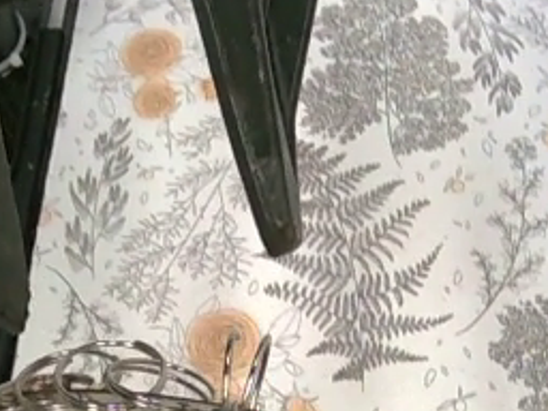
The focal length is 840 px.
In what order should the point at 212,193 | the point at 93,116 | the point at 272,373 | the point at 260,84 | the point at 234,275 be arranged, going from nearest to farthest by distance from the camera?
the point at 260,84, the point at 272,373, the point at 234,275, the point at 212,193, the point at 93,116

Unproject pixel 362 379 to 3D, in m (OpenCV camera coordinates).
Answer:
(0.045, 0.088, 0.421)

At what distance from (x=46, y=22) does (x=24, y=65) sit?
0.04 m

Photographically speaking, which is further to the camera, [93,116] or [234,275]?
[93,116]

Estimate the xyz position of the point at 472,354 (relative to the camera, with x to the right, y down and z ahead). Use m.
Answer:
(0.100, 0.076, 0.424)

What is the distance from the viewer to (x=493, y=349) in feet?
1.39

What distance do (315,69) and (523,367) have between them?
22.7 centimetres

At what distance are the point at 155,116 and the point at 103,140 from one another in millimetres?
35

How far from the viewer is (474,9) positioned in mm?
557

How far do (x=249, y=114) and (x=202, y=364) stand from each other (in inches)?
12.36

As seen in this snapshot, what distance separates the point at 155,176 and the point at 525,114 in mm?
220

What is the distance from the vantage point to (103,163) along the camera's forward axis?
1.682 feet

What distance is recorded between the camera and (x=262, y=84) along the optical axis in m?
0.14

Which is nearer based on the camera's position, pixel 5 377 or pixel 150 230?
pixel 5 377

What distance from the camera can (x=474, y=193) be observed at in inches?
18.85

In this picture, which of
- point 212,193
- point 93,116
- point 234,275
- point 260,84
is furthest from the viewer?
point 93,116

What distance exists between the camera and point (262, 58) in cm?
13.5

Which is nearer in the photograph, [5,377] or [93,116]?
[5,377]

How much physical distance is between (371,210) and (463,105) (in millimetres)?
92

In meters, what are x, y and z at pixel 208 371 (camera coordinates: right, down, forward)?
(-0.034, 0.086, 0.431)

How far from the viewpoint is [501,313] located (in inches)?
17.18

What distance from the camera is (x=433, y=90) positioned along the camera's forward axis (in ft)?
1.72

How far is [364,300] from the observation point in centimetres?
44.7
